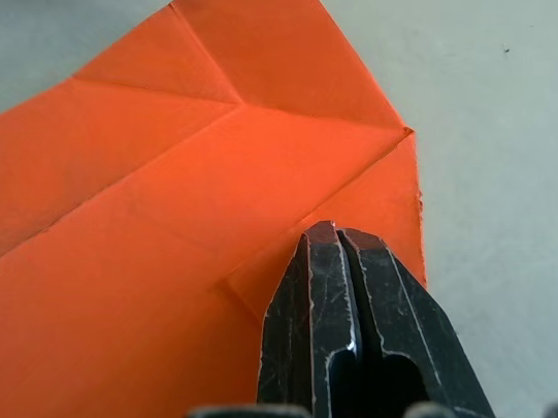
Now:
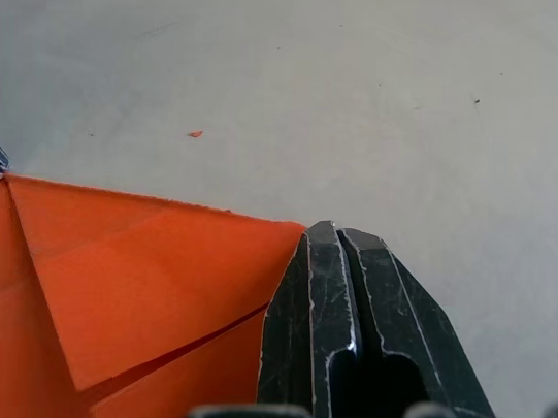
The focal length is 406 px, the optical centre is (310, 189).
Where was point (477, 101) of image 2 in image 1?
[506, 51]
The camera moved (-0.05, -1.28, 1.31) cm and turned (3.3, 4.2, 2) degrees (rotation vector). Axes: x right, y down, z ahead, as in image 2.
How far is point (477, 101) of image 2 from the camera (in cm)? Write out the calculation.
Same point in image 1: (506, 51)
Lens distortion: small
Corrected for the turn = (506, 51) rotated by (-3.3, -4.2, -2) degrees = (463, 75)
Parallax in y = 75 - 101 = -26 px
Pixels from centre = 75 - 189 = -114 px
Depth = (focal length × move down - pixels from centre × move ahead) / parallax = (406 × (-1.28) - (-114) × 1.31) / (-26) = (-519.68 - (-149.34)) / (-26) = -370.34 / (-26) = 14.2 cm
